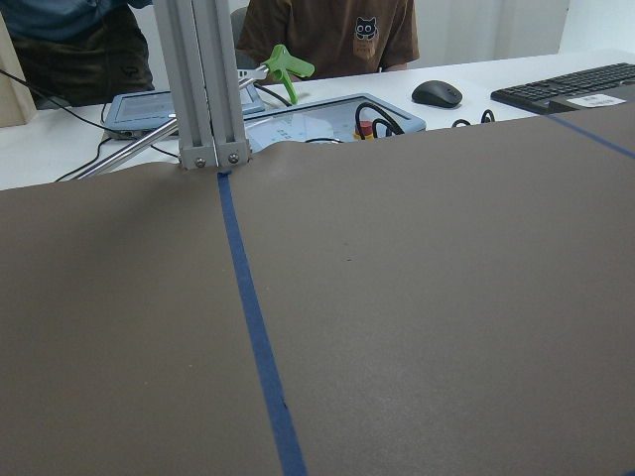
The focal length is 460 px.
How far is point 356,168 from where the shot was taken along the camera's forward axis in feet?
1.493

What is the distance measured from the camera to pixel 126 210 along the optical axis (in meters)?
0.398

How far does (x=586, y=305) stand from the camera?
276 mm

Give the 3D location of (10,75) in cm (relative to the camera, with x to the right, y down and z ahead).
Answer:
(-61.7, -33.0, 92.0)

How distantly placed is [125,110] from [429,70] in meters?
0.730

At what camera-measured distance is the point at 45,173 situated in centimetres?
74.7

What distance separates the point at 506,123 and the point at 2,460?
0.552 metres

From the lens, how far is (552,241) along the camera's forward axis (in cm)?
33.6

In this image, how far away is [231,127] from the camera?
0.445m

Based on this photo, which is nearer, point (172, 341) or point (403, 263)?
point (172, 341)

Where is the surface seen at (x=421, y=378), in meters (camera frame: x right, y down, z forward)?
(0.053, 0.071, 0.236)

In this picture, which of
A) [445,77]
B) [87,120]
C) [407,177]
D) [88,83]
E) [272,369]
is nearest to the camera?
[272,369]

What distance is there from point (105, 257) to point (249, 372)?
164mm

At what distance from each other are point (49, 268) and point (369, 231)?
237mm

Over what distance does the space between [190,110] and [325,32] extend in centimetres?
97.1

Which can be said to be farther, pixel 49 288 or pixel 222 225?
pixel 222 225

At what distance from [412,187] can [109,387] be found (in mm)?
289

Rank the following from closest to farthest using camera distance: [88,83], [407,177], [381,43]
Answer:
1. [407,177]
2. [88,83]
3. [381,43]

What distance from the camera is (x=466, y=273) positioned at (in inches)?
12.12

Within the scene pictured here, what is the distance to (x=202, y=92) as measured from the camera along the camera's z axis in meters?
0.420

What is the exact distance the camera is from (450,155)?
47.2 centimetres

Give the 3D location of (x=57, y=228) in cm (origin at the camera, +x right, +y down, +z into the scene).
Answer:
(-21.4, -0.9, 37.8)
